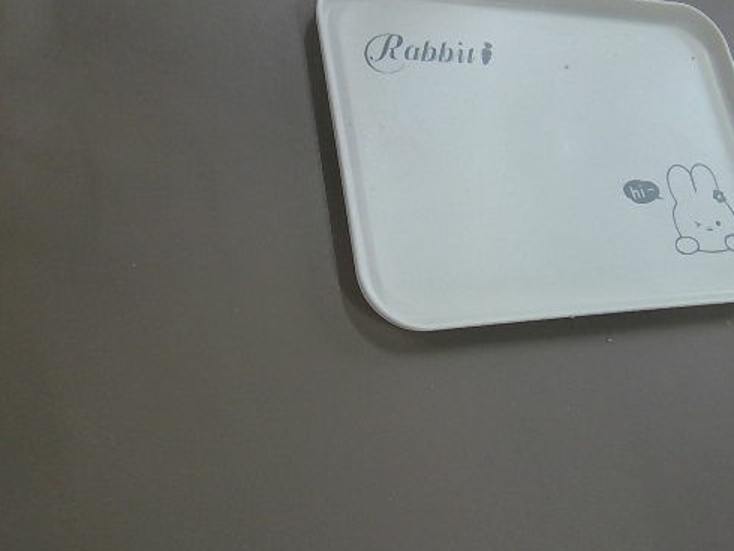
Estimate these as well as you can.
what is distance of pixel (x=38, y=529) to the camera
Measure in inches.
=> Close to 11 in.
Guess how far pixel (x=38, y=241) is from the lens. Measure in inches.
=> Somewhere near 13 in.
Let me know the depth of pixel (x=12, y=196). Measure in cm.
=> Somewhere near 32 cm.
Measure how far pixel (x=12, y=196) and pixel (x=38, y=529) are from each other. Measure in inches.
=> Around 6 in.
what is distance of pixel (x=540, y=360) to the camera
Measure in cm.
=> About 38 cm from the camera.
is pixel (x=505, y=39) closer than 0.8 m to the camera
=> yes
